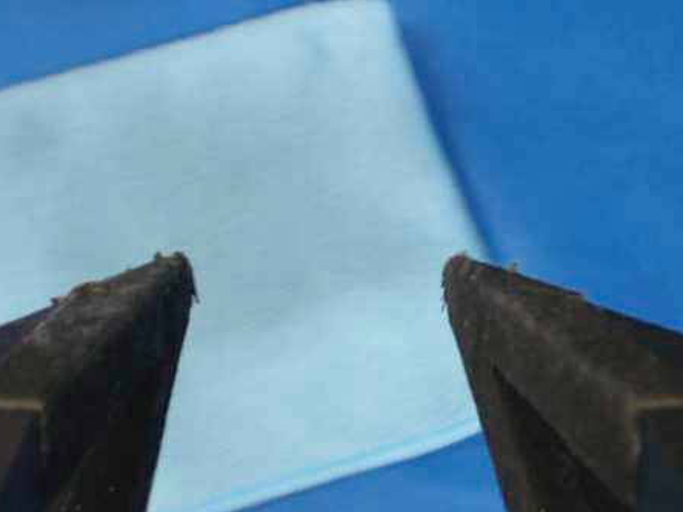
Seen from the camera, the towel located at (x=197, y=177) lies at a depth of 30.8 centimetres.
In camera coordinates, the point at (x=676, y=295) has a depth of 32.0 centimetres.
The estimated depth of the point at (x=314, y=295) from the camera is 30.4 centimetres.
